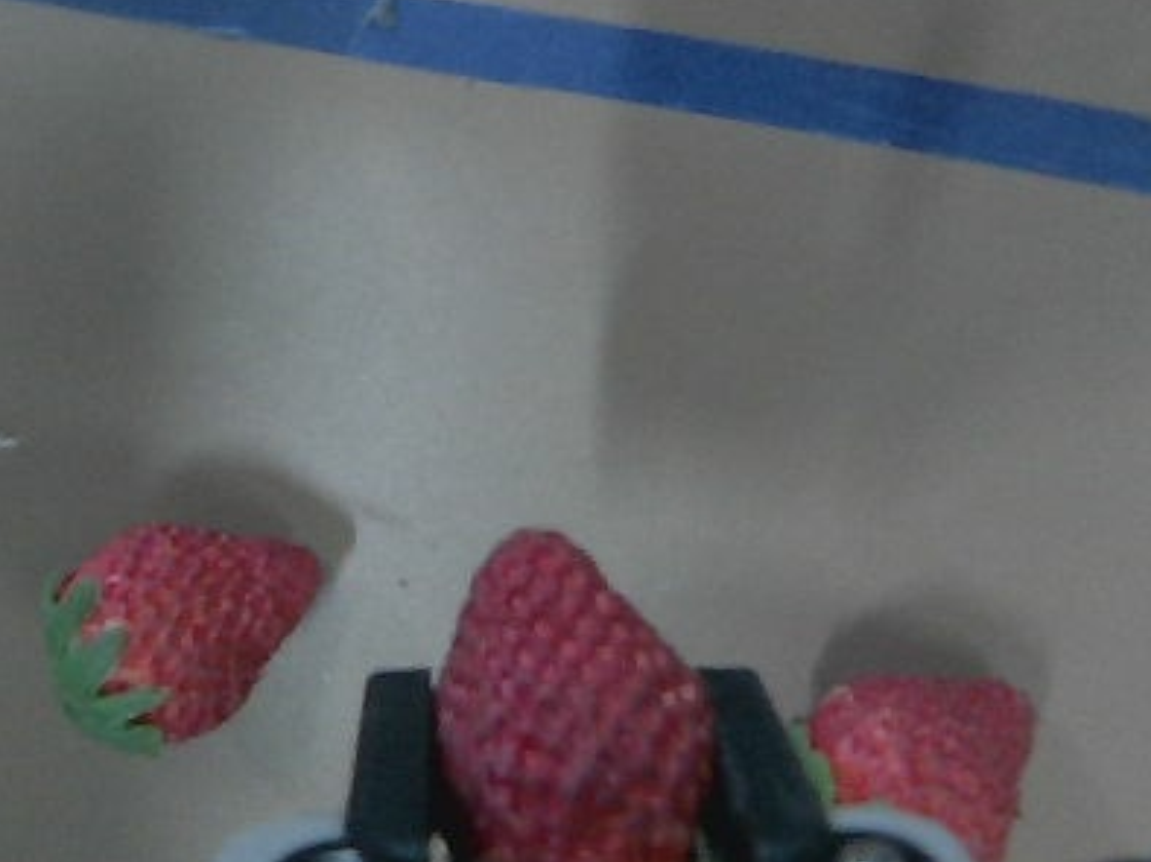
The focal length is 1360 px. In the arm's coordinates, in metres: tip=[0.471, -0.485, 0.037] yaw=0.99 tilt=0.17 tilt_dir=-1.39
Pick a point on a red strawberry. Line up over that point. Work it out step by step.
Red strawberry: at (576, 729)
Where the gripper would land: (563, 755)
Gap right in the picture ≈ 0.003 m
Gap up in the picture ≈ 0.020 m
Picture right, in the arm's axes = (cos(yaw), sin(yaw)) = (cos(0.99), sin(0.99)) = (0.549, 0.836)
Picture up, in the arm's axes = (-sin(yaw), cos(yaw)) = (-0.836, 0.549)
Move = gap right × picture right + gap up × picture up = 0.003 × (0.549, 0.836) + 0.020 × (-0.836, 0.549) = (-0.015, 0.013) m
Target = tip + move = (0.471, -0.485) + (-0.015, 0.013) = (0.456, -0.472) m
Length of the move = √((-0.015)² + 0.013²) = 0.01985 m
Lined up before the move (within 0.02 m)? 0.01985 < 0.02, so yes
